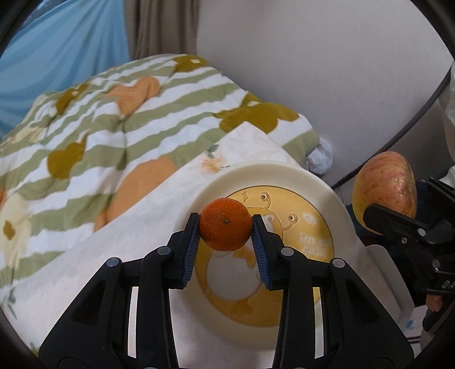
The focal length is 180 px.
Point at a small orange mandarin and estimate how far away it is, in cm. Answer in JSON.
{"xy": [225, 227], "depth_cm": 9.7}
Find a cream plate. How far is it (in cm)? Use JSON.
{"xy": [284, 176], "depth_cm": 20.1}
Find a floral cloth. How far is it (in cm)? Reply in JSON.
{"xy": [142, 227], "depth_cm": 17.2}
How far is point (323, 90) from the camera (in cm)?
53.9
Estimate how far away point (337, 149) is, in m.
0.614
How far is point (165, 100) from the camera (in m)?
0.581
